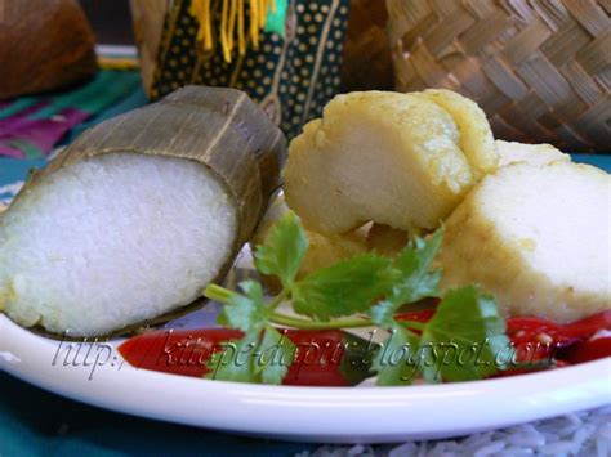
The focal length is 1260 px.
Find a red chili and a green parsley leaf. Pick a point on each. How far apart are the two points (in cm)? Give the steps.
Red chili: at (209, 341), depth ≈ 34.0 cm
Green parsley leaf: at (344, 287), depth ≈ 32.4 cm
Difference in the image plane ≈ 3.9 cm
Depth difference = 34.0 - 32.4 = 1.6 cm
Distance = √(difference in the image plane² + depth difference²) = √(3.9² + 1.6²) = 4.2 cm
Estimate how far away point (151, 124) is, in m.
0.377
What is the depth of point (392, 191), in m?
0.361
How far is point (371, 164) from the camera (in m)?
0.363
